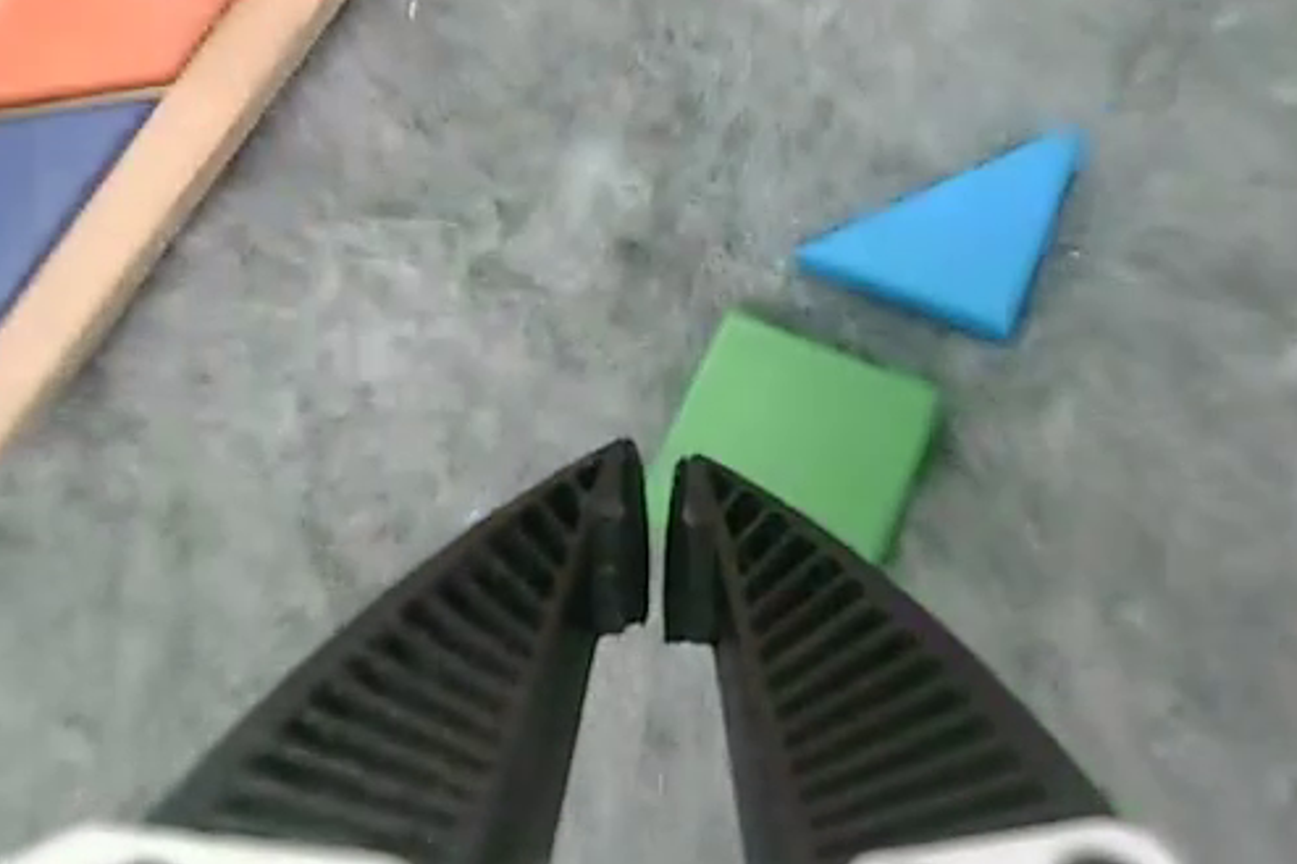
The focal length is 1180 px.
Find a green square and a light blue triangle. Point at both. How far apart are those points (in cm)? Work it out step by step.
Green square: at (804, 429), depth ≈ 18.1 cm
Light blue triangle: at (949, 235), depth ≈ 17.8 cm
Gap across the image ≈ 3.7 cm
Depth gap = 18.1 − 17.8 = 0.3 cm
Straight-line distance = √(gap across the image² + depth gap²) = √(3.7² + 0.3²) = 3.7 cm
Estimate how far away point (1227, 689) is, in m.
0.197
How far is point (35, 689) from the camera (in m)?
0.179
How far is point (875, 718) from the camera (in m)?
0.092
